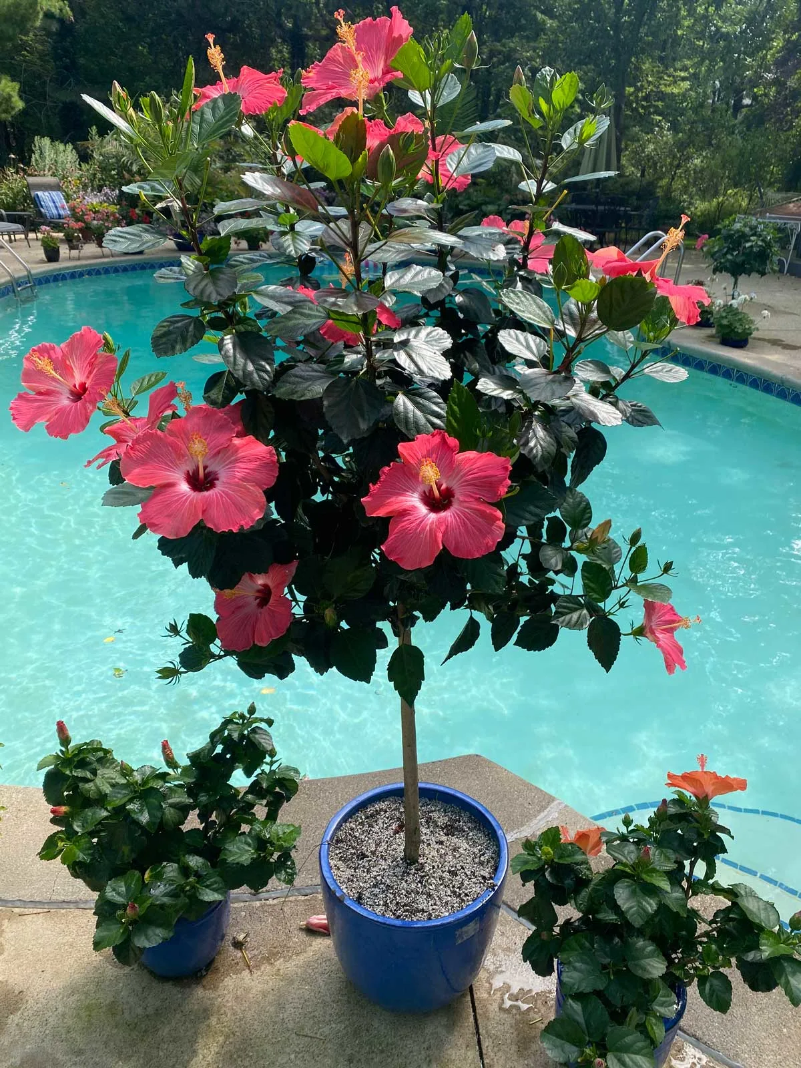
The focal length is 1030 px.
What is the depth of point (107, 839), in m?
1.593
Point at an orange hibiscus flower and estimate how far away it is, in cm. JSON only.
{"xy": [705, 782], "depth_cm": 154.7}
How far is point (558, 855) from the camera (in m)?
1.545
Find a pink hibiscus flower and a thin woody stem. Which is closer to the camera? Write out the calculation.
Pink hibiscus flower: pixel (200, 474), depth ≈ 108.1 cm
Thin woody stem: pixel (410, 767), depth ≈ 162.2 cm
Compare the depths: 108.1 < 162.2
Answer: pink hibiscus flower
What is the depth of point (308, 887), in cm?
190.5
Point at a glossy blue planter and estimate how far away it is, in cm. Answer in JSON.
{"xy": [411, 943], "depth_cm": 155.4}
